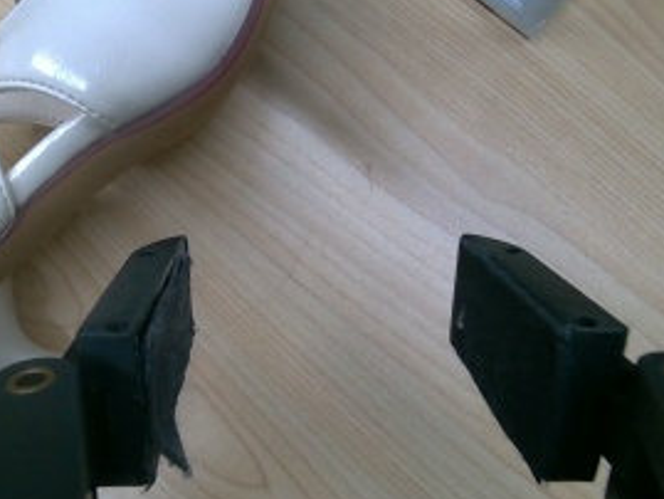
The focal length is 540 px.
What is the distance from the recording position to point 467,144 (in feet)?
0.655

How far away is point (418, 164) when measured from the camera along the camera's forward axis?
7.66 inches

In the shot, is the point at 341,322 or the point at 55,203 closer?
the point at 55,203

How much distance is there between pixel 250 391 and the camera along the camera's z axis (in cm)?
16.8

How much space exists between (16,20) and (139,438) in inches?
3.92

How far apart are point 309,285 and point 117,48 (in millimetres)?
95

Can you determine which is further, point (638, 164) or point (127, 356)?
point (638, 164)

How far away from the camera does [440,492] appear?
6.79 inches

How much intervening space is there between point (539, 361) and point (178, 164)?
0.450ft

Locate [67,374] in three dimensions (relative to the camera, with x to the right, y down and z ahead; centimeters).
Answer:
(-3.3, 1.6, 6.5)

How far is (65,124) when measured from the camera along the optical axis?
0.117 meters

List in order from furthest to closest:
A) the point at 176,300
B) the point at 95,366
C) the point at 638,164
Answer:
the point at 638,164, the point at 176,300, the point at 95,366

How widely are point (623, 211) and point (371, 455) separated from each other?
12.6 cm

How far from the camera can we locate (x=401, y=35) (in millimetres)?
205

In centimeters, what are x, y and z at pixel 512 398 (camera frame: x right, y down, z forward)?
(2.7, 2.3, 8.5)

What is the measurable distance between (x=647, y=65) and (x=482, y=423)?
0.154 metres

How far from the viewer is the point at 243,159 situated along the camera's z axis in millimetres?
183

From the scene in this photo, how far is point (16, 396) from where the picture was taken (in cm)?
6.0

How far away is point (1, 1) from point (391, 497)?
21.6 centimetres

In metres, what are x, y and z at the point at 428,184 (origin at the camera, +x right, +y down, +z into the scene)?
(0.033, -0.023, 0.194)

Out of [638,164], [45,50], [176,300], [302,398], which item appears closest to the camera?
[176,300]

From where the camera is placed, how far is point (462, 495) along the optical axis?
17.4cm

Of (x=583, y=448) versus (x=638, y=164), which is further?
(x=638, y=164)
